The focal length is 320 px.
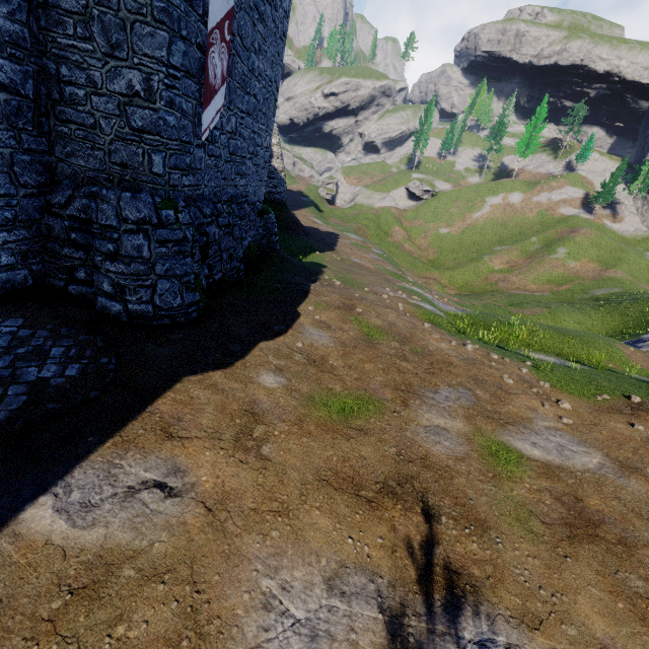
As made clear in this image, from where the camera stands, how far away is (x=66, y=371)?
576cm

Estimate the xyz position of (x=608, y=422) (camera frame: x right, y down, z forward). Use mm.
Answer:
(7273, 2502, 8297)

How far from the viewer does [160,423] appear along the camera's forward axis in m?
5.14

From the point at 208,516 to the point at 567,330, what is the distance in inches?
825

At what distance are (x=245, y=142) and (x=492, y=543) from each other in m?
13.9

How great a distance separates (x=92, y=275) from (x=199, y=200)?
358 cm

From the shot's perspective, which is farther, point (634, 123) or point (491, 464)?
point (634, 123)

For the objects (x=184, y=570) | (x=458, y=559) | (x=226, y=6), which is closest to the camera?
(x=184, y=570)

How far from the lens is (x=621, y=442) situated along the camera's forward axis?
752 centimetres

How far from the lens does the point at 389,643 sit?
11.2 ft

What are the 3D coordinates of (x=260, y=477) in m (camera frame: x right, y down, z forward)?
(-0.94, 2.22, 4.72)

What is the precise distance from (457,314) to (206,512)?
19.9 metres

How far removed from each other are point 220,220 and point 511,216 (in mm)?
72175

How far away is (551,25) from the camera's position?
79375mm

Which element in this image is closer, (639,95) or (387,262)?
(387,262)

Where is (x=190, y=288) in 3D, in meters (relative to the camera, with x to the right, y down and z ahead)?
(-3.44, -0.92, 8.30)

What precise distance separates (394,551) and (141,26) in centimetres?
1045

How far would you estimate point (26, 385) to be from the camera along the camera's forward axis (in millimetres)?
5266

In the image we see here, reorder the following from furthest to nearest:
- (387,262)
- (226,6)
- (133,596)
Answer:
(387,262)
(226,6)
(133,596)

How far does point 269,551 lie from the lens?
3844mm

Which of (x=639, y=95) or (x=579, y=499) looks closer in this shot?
(x=579, y=499)

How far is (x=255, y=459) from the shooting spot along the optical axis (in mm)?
4969

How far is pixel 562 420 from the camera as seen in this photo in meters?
8.09
